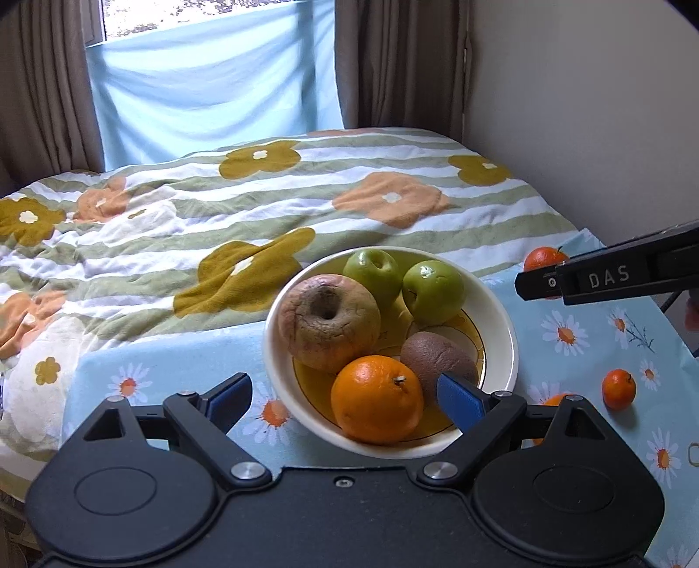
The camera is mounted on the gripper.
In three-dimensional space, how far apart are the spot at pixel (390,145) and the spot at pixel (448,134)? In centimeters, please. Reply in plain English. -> Measured point to point, the spot at pixel (390,145) and the spot at pixel (448,134) are 47.2 centimeters apart.
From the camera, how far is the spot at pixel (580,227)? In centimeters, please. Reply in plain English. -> The camera is separated from the spot at pixel (580,227) by 80.7 centimeters.
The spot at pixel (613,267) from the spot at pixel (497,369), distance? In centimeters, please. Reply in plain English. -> The direct distance between the spot at pixel (613,267) and the spot at pixel (497,369) works out to 14.8 centimeters.
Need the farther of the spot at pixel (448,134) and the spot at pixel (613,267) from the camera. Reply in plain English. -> Comparing the spot at pixel (613,267) and the spot at pixel (448,134), the more distant object is the spot at pixel (448,134).
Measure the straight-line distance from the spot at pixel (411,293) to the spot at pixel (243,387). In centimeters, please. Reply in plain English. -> The 3D distance between the spot at pixel (411,293) and the spot at pixel (243,387) comes to 16.7 centimeters.
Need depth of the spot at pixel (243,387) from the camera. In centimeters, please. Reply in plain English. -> In this image, the depth of the spot at pixel (243,387) is roughly 13.6 centimeters.
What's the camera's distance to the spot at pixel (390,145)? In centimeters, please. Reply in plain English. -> The distance between the lens and the spot at pixel (390,145) is 100.0 centimeters.
